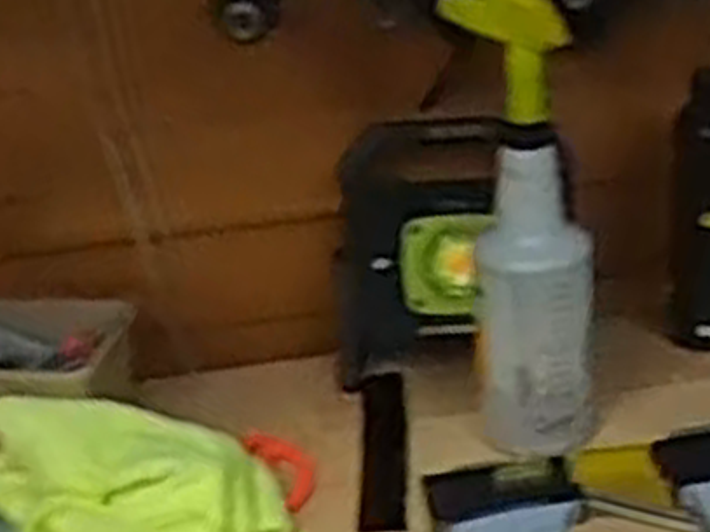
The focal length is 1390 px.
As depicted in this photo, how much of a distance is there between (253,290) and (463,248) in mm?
182

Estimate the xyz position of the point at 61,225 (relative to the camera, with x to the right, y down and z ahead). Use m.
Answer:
(-0.231, -0.031, 1.133)

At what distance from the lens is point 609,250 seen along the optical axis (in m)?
1.151

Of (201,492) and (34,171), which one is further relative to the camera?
(34,171)

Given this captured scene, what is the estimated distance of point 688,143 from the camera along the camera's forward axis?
3.290 feet

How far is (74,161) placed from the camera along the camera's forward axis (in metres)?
1.116

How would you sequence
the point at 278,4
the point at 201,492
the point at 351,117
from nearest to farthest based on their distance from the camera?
the point at 201,492, the point at 278,4, the point at 351,117

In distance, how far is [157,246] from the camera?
44.56 inches

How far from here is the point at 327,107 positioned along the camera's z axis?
3.538 ft

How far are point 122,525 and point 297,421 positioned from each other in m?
0.202

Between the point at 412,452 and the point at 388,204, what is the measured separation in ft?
0.622

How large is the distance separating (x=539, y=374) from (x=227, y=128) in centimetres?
34.3

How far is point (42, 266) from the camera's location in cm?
114.7

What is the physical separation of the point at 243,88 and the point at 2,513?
36.5cm

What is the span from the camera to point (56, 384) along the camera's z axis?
3.166ft

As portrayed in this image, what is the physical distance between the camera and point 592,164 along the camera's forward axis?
108.0cm

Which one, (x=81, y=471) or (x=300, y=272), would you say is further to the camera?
(x=300, y=272)

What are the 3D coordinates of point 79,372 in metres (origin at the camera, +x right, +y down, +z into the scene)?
(-0.187, 0.073, 0.964)

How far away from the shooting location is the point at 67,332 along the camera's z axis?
40.93 inches

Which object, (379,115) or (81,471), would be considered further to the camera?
(379,115)

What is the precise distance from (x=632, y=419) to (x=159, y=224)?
40.5 cm

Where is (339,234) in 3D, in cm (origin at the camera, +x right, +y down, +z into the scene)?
(-1.2, -2.4, 109.1)

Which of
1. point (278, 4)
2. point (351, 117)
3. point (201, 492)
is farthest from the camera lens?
point (351, 117)
